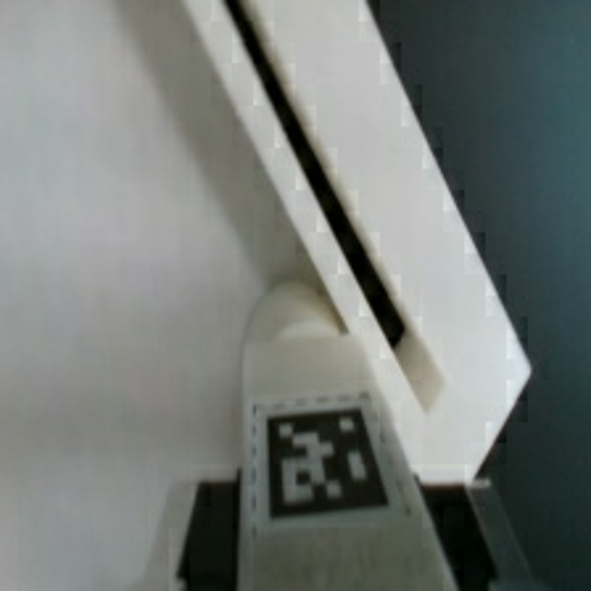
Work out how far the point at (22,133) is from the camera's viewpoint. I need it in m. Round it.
0.12 m
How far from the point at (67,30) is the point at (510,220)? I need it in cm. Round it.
15 cm
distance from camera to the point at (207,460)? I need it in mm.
141 mm
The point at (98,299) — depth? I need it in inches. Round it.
5 in
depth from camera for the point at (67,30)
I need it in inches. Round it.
5 in
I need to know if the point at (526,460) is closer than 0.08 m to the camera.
nope
